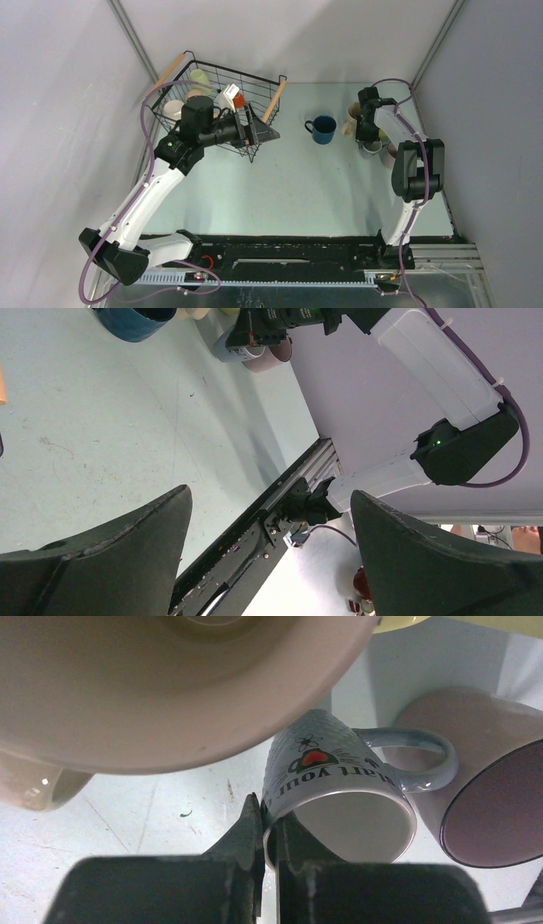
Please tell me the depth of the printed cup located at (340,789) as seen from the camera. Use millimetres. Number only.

102

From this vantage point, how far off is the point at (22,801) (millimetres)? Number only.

77

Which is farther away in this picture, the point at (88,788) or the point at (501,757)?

point at (88,788)

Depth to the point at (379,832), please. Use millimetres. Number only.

139

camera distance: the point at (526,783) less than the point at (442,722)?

yes

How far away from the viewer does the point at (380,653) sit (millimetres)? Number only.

177

